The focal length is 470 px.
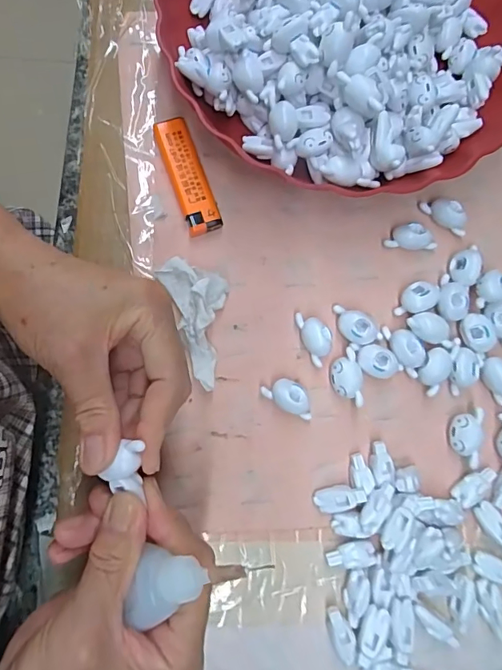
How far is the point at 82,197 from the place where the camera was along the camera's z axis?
0.976 feet

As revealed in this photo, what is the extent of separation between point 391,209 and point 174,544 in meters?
0.25

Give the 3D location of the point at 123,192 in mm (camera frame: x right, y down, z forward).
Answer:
(-86, -97, 299)

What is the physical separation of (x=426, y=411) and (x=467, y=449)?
2.9cm

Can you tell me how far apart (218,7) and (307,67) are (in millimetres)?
91

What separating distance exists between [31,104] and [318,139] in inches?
41.23

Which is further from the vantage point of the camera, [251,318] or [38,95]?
[38,95]

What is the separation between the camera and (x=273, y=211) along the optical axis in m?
0.32

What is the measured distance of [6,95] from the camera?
1.01 m

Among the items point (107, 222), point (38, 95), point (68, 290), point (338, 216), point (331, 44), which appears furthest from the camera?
point (38, 95)

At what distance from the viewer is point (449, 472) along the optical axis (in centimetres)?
32.7

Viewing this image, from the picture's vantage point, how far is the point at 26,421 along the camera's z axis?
0.814 ft

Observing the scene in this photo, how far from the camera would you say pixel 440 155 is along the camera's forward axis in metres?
0.31

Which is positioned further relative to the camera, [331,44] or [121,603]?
[331,44]

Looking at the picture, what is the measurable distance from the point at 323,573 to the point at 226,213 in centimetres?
22.6

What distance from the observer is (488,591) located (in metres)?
0.32

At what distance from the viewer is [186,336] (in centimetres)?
29.2

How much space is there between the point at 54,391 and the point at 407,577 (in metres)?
0.23

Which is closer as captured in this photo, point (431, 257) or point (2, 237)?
point (2, 237)

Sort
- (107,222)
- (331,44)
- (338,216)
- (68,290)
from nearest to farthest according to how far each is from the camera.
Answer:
(68,290) → (331,44) → (107,222) → (338,216)

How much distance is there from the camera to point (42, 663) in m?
0.20

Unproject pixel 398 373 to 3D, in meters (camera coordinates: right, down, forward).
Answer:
(0.091, 0.021, 0.323)

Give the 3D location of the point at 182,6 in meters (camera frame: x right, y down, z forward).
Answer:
(-0.046, -0.231, 0.294)
